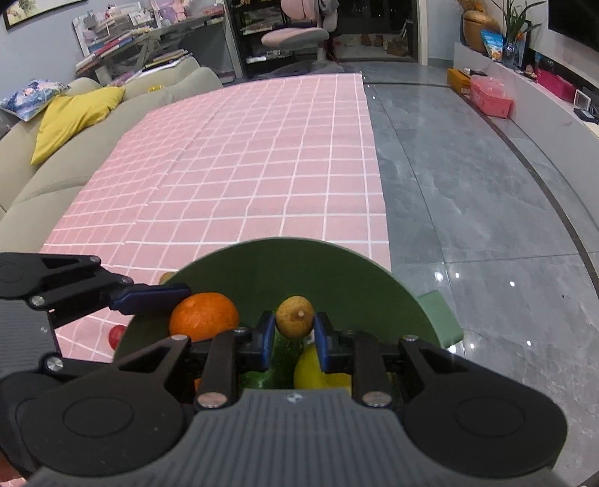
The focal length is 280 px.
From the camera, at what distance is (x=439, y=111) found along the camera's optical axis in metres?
1.31

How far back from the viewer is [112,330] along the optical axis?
22.7 centimetres

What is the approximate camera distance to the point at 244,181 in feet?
1.24

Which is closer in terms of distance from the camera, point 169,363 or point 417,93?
point 169,363

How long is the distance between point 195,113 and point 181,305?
2.059 ft

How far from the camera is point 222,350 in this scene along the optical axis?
0.267 ft

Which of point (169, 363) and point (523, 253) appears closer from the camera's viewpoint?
point (169, 363)

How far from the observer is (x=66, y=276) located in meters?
0.12

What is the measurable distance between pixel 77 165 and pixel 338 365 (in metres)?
0.92

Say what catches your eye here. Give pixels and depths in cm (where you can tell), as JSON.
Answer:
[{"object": "yellow fruit", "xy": [314, 369]}, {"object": "small tan-yellow round fruit", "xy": [295, 316], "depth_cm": 13.5}, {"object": "small red fruit", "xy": [117, 335]}, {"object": "cucumber", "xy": [284, 359], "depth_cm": 17.8}, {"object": "green bowl", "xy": [337, 269], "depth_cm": 18.0}]

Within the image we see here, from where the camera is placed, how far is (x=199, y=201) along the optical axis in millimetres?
367

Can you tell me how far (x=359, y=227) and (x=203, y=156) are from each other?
31.5 centimetres

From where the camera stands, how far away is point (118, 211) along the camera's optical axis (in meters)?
0.40

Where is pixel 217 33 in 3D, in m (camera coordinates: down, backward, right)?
(-1.981, -1.893, -0.719)

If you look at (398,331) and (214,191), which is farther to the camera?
(214,191)

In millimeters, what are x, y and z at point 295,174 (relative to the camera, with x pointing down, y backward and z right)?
(-105, -369, -2)

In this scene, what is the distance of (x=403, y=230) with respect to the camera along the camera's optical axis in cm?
81.9

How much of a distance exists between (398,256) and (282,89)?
1.812 ft
